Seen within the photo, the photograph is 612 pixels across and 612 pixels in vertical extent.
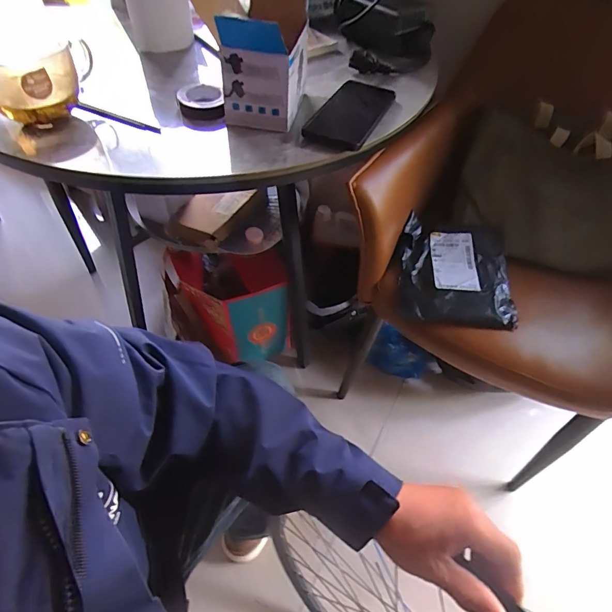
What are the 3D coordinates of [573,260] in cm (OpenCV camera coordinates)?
(48.4, -8.3, 74.6)

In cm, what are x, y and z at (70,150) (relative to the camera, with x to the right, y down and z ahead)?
(-28.0, -18.5, 48.9)

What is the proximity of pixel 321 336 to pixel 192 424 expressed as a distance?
0.682 metres

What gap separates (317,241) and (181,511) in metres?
0.945

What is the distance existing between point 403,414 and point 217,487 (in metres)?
0.696

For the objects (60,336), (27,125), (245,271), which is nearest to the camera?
(60,336)

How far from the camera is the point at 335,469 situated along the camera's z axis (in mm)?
381

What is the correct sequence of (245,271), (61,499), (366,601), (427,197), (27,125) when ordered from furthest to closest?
(245,271) > (427,197) > (366,601) > (27,125) > (61,499)

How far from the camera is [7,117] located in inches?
18.39

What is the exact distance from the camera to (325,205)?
116.3 centimetres

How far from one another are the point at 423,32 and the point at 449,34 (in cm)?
14.8

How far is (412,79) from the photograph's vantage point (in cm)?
64.1

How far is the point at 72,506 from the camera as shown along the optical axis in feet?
0.751

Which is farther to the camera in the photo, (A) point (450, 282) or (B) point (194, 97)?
(A) point (450, 282)

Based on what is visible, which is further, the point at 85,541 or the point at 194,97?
the point at 194,97

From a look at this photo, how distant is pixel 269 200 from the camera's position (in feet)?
2.905

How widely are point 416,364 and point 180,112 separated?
2.695 feet

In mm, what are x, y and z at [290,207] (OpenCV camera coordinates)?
(-27, -177, 743)

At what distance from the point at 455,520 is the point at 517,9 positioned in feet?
2.679

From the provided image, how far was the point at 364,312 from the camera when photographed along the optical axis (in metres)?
1.047

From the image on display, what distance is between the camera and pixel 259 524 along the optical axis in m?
0.707

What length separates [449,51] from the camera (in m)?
0.738
